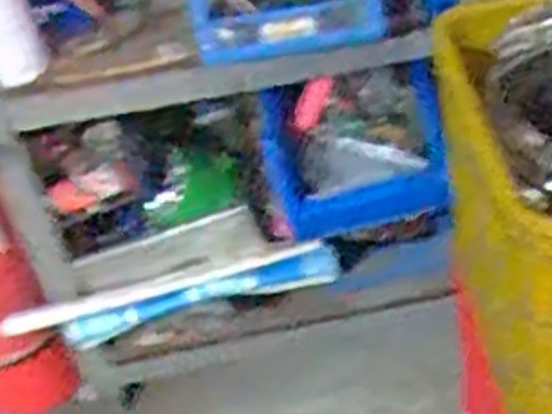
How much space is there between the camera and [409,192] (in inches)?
50.94

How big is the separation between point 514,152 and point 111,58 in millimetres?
527

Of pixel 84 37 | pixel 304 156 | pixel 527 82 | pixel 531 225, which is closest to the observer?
pixel 531 225

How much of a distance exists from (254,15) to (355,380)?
22.28 inches

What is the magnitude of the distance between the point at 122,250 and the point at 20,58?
0.298m

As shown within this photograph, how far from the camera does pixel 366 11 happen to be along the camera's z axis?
3.857 feet

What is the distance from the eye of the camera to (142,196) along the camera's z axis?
137.1 centimetres

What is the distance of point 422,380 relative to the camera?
1.457 metres

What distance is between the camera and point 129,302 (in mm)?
1373

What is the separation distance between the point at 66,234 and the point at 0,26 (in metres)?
0.301

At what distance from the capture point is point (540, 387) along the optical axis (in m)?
0.985

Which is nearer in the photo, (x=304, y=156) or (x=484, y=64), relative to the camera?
(x=484, y=64)

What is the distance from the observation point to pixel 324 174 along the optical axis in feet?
4.393

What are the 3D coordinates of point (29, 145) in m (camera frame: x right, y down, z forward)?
(-0.298, -0.076, 1.336)

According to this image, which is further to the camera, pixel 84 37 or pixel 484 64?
pixel 84 37

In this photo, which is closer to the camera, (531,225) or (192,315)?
(531,225)

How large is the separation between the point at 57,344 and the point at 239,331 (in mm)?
242

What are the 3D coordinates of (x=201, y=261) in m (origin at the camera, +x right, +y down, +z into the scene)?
(-0.093, 0.070, 1.363)

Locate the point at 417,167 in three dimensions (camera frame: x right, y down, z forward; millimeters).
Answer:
(175, -49, 1266)

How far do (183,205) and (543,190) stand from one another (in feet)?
1.916

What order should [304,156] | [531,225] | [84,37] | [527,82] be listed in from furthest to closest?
[304,156], [84,37], [527,82], [531,225]

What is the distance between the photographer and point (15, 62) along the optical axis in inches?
46.63

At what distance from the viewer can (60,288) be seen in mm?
1396
